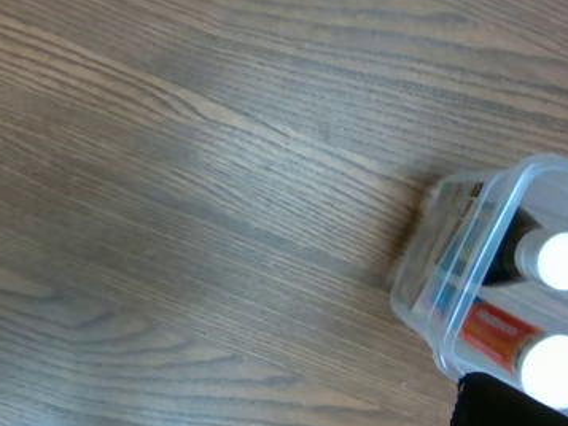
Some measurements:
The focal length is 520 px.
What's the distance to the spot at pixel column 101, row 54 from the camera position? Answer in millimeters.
It's roughly 331 millimeters from the lens.
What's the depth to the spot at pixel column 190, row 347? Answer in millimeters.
362 millimeters.
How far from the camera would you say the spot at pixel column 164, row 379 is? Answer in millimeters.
360 millimeters, roughly.
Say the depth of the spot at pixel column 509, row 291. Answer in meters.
0.410 meters or so.
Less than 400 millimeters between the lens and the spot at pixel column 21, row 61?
yes
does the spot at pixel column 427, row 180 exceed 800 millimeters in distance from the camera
no
